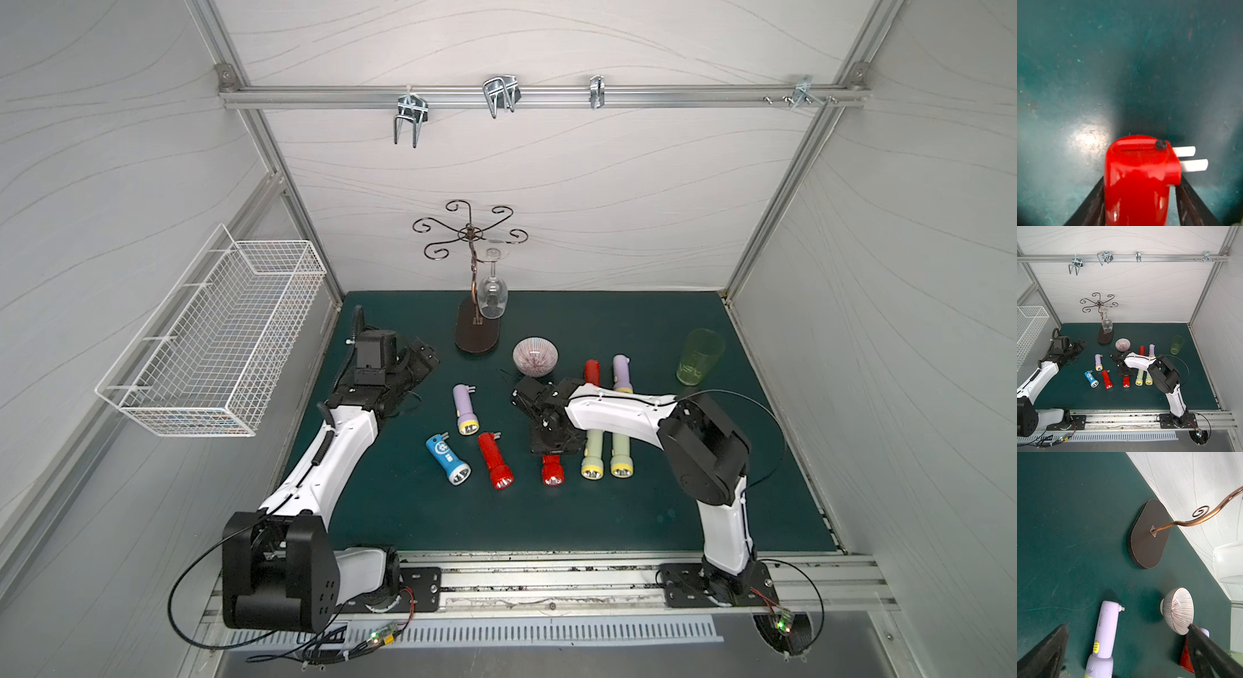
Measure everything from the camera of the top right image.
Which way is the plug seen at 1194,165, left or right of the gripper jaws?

Right

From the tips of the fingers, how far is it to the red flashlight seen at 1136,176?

3.6 centimeters

